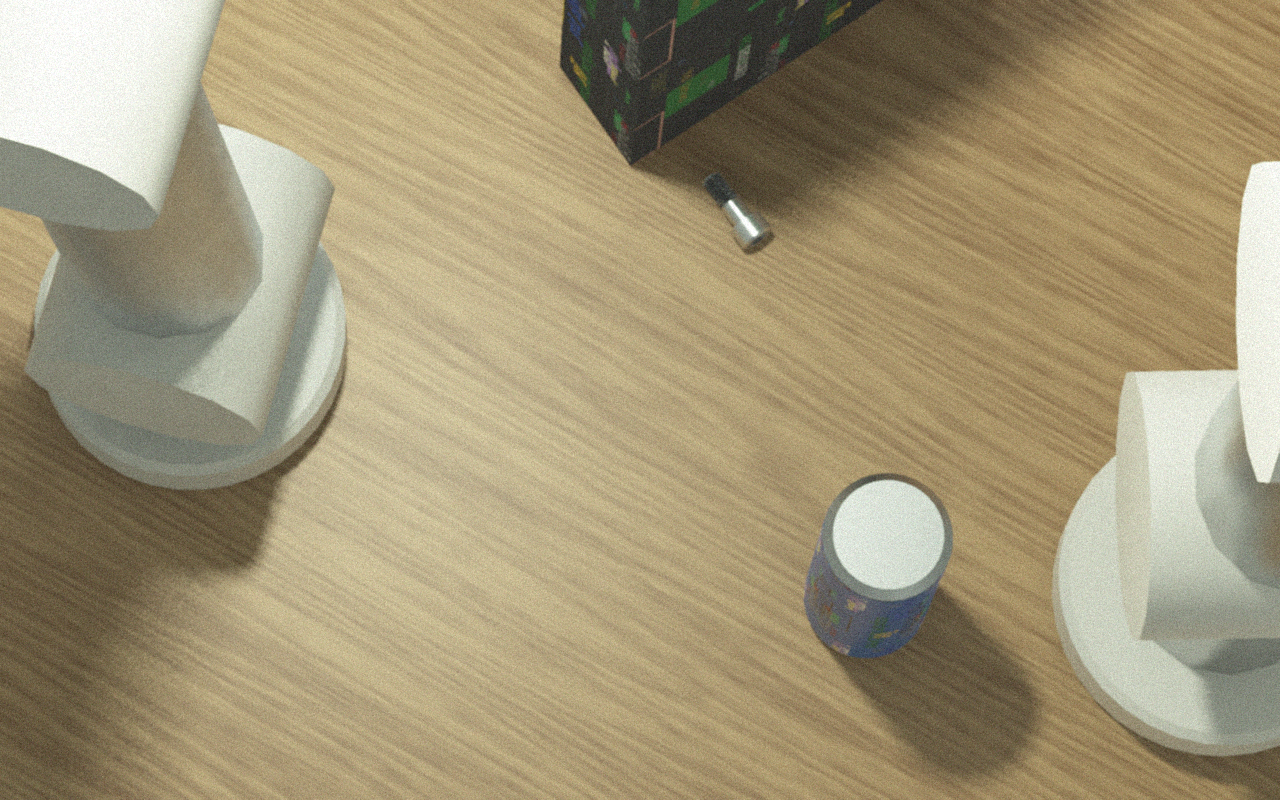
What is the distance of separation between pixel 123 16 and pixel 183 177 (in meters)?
0.137

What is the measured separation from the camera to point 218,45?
2317mm

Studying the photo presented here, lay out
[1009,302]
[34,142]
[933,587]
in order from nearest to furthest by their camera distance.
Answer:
1. [34,142]
2. [933,587]
3. [1009,302]

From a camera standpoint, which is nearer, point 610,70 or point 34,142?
point 34,142

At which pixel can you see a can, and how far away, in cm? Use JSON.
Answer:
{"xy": [877, 565], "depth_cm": 213.5}

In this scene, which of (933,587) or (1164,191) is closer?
(933,587)

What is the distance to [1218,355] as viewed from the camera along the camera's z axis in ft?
7.540

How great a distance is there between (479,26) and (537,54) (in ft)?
0.093

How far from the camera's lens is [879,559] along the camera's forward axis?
2.135 metres

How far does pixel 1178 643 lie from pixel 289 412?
15.25 inches

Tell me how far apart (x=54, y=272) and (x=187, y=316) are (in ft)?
0.326

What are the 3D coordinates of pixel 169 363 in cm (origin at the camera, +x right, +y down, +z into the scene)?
(-18.9, -1.5, 212.1)

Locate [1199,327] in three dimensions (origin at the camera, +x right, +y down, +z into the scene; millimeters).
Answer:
(243, -32, 2301)

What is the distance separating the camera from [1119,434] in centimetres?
212.8

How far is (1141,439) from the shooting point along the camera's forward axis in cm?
206.1

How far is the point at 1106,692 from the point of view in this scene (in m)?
2.231

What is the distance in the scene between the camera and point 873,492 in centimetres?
214.2

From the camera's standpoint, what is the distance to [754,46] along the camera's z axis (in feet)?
7.397
